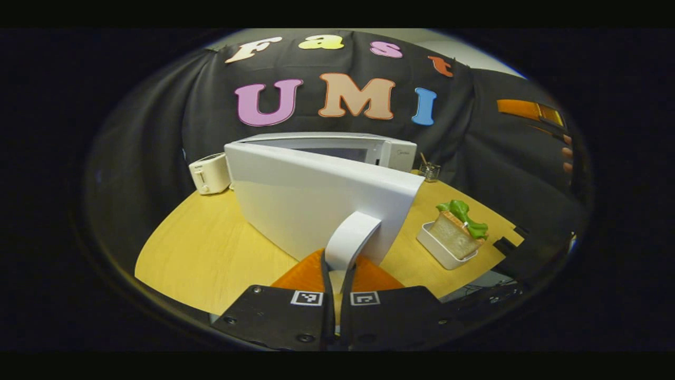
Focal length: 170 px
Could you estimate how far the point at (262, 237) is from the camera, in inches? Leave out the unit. 13.0
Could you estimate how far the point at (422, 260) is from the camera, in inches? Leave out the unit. 10.6
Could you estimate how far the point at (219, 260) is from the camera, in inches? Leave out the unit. 9.6
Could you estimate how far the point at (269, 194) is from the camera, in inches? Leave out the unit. 8.0
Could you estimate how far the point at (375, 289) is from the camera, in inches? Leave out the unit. 3.3
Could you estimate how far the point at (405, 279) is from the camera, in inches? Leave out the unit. 9.0
